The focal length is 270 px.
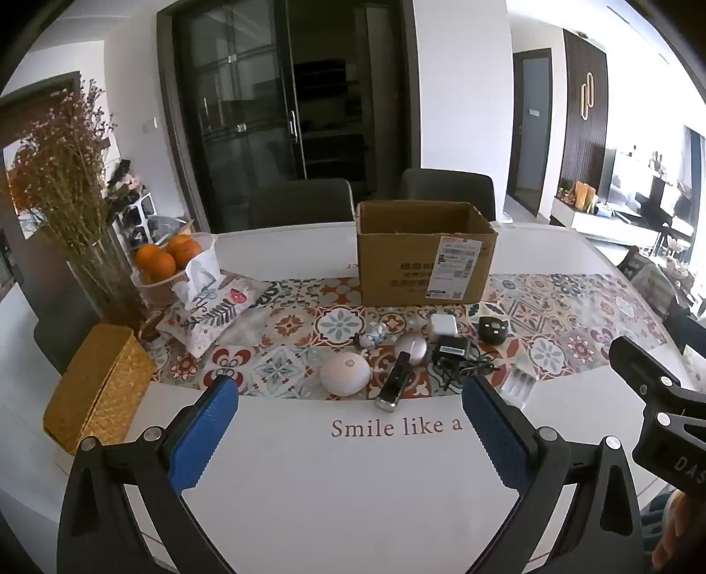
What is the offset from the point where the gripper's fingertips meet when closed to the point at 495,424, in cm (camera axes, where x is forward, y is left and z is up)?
(-5.3, -5.1, -0.8)

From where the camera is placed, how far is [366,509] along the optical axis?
24.6cm

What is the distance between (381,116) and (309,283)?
4.697 feet

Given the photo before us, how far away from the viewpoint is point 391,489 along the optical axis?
0.263 m

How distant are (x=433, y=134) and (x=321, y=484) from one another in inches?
64.61

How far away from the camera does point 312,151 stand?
83.83 inches

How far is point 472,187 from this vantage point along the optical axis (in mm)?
888

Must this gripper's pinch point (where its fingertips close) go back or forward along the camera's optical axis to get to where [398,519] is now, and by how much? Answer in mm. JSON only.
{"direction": "forward", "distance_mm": 101}

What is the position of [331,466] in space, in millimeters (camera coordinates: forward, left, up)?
(291, 23, -206)

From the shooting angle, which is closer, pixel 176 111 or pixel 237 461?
pixel 237 461

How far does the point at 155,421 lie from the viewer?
333mm

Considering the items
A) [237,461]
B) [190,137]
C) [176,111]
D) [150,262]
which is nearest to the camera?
[237,461]

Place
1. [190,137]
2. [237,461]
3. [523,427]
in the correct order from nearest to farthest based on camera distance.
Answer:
[523,427] → [237,461] → [190,137]

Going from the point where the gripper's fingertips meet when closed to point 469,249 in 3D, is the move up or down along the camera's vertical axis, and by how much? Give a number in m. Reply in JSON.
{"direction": "up", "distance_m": 0.119}

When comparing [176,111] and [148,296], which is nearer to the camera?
[148,296]

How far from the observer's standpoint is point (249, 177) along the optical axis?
160.2 cm

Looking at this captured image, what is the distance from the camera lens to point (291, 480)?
278 millimetres

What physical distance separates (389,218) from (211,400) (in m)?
0.508

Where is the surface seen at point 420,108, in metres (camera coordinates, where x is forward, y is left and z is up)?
(1.199, -0.391, 1.064)

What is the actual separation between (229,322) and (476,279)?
0.462m

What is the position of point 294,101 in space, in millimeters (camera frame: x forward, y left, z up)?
(1269, 325, 1174)

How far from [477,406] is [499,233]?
78.1 cm

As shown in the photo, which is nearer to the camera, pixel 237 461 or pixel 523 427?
pixel 523 427

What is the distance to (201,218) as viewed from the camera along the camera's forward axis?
1.700 meters

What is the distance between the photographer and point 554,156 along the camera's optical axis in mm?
1948

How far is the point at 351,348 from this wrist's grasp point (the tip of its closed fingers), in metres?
0.311

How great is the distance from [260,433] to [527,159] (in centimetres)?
419.0
